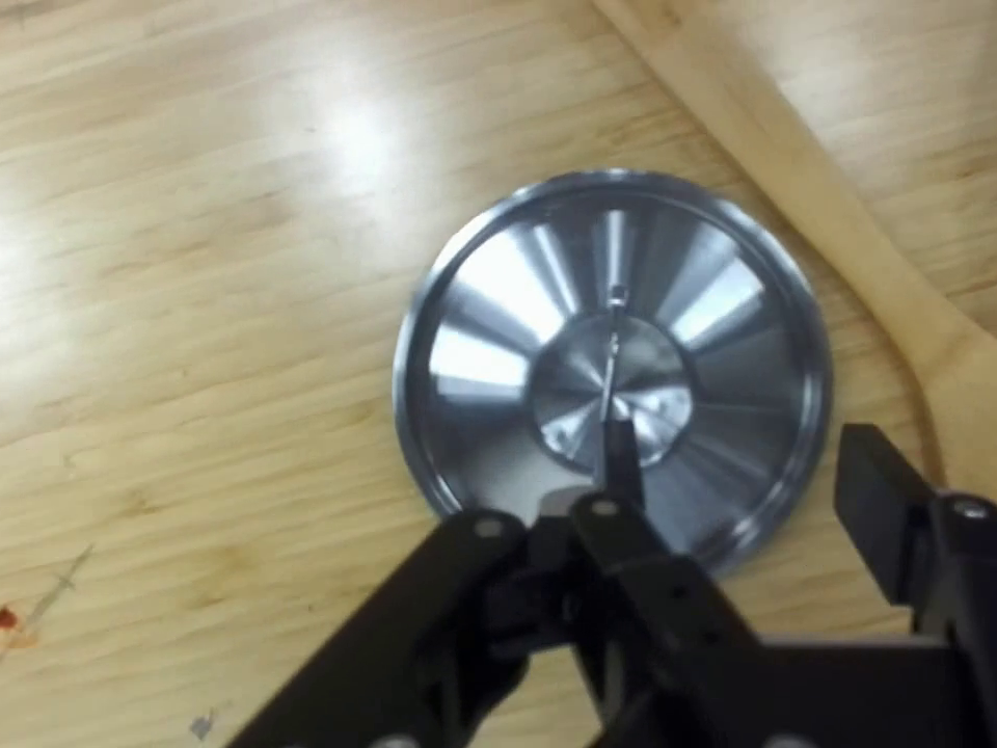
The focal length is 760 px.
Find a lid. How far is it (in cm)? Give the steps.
Location: (610, 252)
Endpoints: (408, 314), (828, 401)
Size in the image = √((828 - 408)² + (401 - 314)²) = 429 px
Real size ≈ 11.8 cm
Distance = focal length · real size / size in the image = 760 · 11.8 / 429 = 20.9 cm
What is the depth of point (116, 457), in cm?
22.0
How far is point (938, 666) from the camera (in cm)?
9.2
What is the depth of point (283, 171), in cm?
20.8
